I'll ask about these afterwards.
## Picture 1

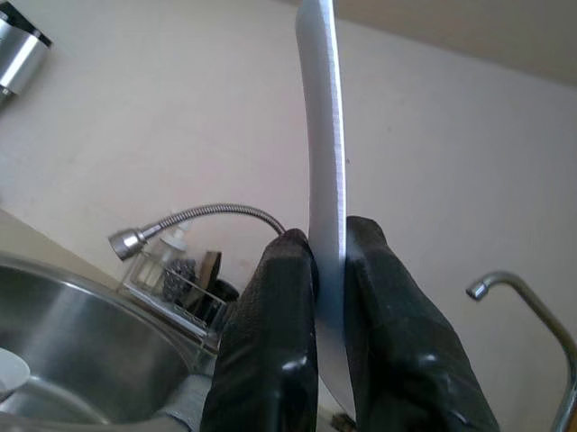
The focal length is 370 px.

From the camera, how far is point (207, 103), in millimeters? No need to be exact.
around 855 millimeters
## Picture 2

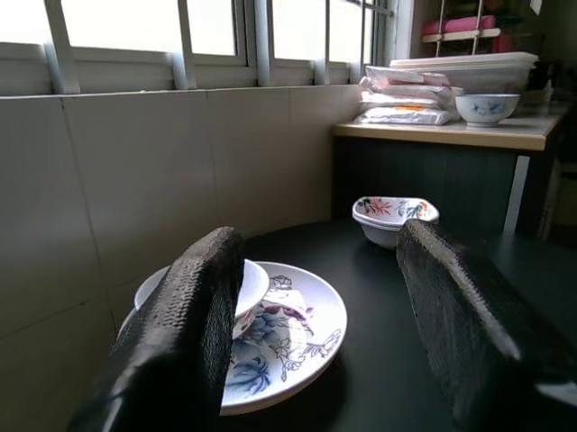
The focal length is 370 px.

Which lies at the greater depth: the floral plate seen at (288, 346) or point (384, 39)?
point (384, 39)
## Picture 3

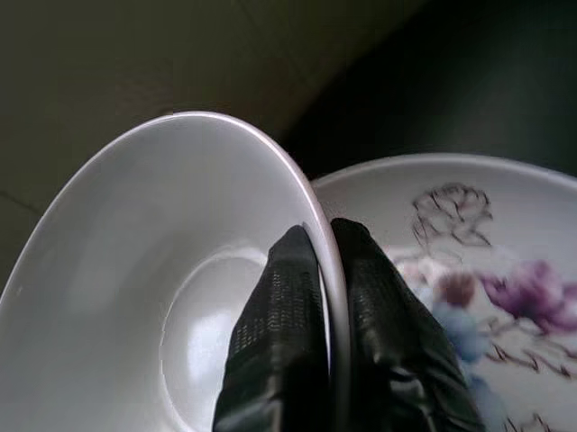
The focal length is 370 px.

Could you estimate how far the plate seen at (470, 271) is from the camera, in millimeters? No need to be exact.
around 139 millimeters
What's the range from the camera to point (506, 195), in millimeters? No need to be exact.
around 138 millimeters
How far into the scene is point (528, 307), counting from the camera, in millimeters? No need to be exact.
around 127 millimeters
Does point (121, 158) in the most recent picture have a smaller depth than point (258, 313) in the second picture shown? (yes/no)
yes
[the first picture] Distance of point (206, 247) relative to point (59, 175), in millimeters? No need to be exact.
around 423 millimeters
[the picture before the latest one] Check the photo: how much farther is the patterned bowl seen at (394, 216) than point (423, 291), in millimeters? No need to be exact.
around 558 millimeters
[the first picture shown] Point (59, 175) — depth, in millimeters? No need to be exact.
around 860 millimeters
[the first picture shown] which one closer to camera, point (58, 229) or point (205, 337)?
point (205, 337)
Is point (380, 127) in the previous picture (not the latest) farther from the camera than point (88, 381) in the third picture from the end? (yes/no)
yes
